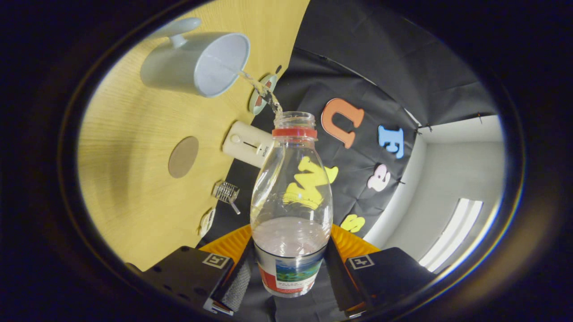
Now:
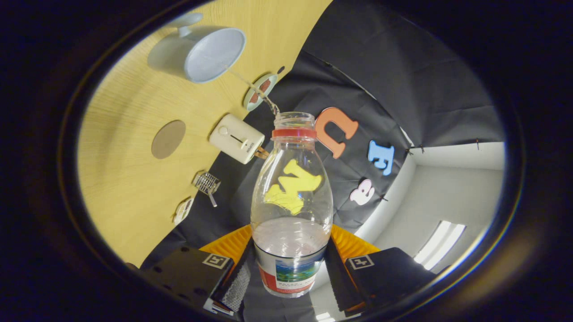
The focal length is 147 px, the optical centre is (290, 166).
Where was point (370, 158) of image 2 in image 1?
[381, 143]
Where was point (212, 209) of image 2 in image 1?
[236, 217]
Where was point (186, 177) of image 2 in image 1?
[206, 190]
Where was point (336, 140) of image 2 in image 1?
[345, 130]
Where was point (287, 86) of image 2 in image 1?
[289, 83]
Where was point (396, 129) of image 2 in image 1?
[401, 111]
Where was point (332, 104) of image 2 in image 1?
[335, 96]
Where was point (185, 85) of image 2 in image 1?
[189, 99]
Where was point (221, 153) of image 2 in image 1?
[235, 160]
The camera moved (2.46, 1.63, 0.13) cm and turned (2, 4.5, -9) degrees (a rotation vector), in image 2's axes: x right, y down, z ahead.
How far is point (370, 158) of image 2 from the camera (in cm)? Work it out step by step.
In image 1: (381, 143)
Lens distortion: too large to triangulate
Estimated depth ≈ 105.9 cm
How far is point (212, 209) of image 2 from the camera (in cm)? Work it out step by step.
In image 1: (236, 217)
Lens distortion: too large to triangulate
Estimated depth ≈ 81.0 cm
